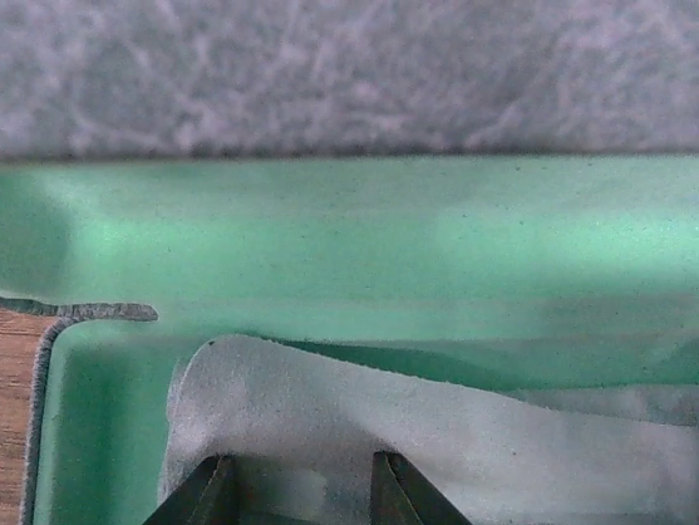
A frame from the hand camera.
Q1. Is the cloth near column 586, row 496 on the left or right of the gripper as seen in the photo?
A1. My answer: right.

